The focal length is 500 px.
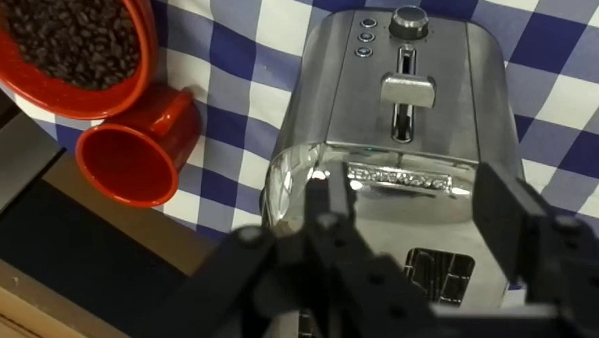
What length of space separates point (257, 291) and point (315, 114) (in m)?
0.186

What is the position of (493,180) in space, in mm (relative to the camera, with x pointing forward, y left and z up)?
(154, -60, -4)

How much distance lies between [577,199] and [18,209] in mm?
771

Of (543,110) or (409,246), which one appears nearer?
(409,246)

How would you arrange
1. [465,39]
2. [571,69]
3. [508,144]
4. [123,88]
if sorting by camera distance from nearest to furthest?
[508,144]
[465,39]
[571,69]
[123,88]

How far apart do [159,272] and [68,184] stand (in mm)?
210

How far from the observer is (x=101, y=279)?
2.654 ft

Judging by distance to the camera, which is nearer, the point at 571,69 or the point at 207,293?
the point at 207,293

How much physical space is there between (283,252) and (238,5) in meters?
0.318

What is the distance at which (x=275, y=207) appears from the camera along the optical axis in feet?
0.934

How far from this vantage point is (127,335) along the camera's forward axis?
79.0 centimetres

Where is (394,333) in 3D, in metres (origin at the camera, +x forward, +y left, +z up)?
(0.084, -0.016, -0.027)

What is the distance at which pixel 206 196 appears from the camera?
55.3 cm

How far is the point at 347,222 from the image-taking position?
0.127m

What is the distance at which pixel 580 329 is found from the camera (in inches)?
3.25

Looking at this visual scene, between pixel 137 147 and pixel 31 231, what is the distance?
0.429 m

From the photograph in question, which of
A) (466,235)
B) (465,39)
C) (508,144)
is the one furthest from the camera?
(465,39)

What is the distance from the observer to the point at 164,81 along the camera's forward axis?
18.33 inches

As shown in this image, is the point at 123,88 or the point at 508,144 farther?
the point at 123,88

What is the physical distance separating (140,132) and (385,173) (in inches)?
9.05

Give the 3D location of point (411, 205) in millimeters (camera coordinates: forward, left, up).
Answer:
(253, -57, -19)

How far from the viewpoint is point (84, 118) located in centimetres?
42.3

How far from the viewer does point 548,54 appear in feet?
1.210
